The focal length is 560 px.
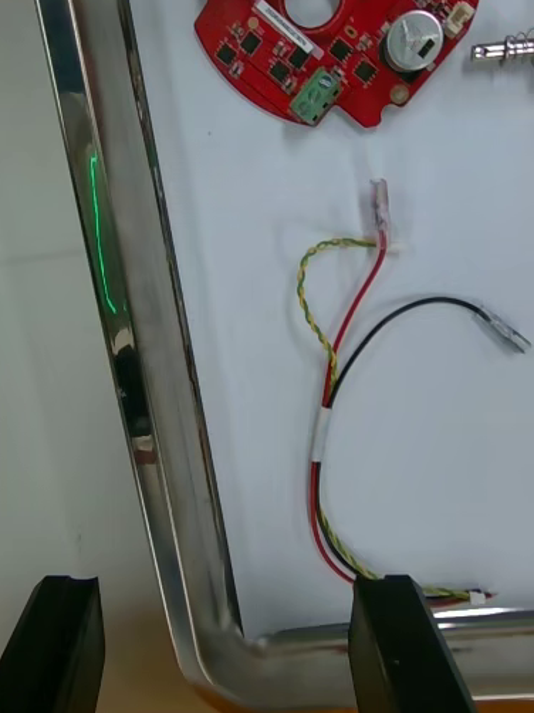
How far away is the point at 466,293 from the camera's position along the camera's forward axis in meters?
0.207

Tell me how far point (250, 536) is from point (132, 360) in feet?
0.317

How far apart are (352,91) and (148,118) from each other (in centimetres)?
7.1

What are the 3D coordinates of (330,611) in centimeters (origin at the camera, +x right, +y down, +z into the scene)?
(2.6, 10.8, 24.7)

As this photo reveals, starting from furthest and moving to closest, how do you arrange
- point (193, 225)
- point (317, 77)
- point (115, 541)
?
point (115, 541) → point (193, 225) → point (317, 77)

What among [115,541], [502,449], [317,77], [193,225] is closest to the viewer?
[317,77]

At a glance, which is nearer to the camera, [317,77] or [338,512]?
[317,77]

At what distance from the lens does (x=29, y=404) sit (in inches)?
8.97

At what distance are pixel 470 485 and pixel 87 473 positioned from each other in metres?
0.156

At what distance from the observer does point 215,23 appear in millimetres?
179

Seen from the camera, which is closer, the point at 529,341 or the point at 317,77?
the point at 317,77

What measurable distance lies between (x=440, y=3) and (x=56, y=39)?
0.389 feet

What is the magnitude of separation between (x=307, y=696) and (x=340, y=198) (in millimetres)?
193

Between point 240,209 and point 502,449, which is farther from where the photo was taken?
point 502,449

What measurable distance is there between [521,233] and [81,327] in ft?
0.547

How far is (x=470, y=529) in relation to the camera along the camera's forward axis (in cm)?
23.4

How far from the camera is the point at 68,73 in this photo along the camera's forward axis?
160 millimetres

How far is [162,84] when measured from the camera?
7.40 inches

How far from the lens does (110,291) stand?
179 mm

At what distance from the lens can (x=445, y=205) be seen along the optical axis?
0.649 feet

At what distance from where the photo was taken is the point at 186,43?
18.4 cm

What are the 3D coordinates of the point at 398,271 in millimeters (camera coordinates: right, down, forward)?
(47, -31, 205)

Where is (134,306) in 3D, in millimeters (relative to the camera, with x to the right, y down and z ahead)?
(-44, -17, 185)
